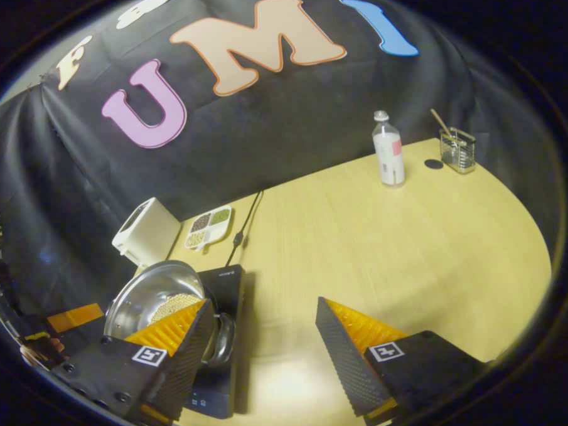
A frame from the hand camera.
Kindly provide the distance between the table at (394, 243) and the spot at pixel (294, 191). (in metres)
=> 0.340 metres
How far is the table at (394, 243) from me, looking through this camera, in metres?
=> 0.314 metres
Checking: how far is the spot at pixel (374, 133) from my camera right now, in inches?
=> 15.0 inches
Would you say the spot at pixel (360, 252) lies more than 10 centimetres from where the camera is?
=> Yep
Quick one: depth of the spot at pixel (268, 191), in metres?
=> 0.636 metres
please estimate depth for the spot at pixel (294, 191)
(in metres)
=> 0.582 metres
